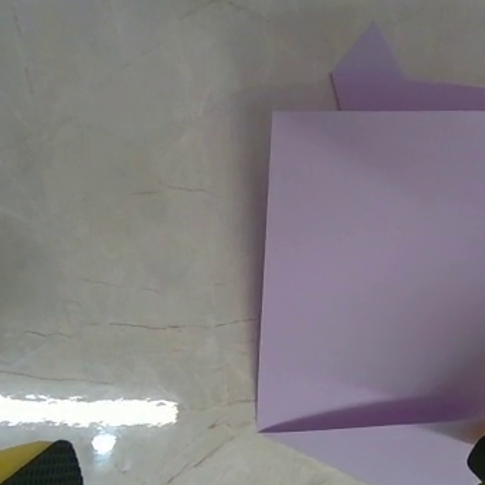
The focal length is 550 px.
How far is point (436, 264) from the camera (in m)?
0.158
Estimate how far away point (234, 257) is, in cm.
14.1
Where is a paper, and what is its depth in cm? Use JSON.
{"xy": [425, 210], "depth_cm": 14.6}
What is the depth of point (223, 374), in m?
0.151
